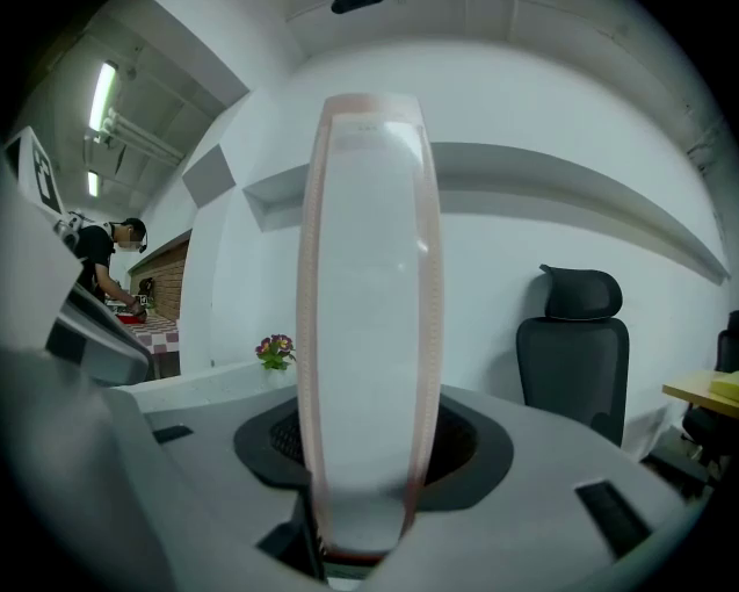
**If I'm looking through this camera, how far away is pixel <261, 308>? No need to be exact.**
Pixel <261, 308> sits about 705 millimetres away.

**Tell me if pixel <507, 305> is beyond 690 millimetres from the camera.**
no

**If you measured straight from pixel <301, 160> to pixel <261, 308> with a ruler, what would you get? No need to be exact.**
About 617 millimetres, straight-line.

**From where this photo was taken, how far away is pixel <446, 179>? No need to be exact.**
530 millimetres from the camera.

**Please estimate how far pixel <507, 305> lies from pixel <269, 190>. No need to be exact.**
That's roughly 1007 millimetres.

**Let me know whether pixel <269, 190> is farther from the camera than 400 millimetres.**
yes

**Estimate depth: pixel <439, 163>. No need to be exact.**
Its depth is about 472 millimetres.

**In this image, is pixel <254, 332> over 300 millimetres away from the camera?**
yes

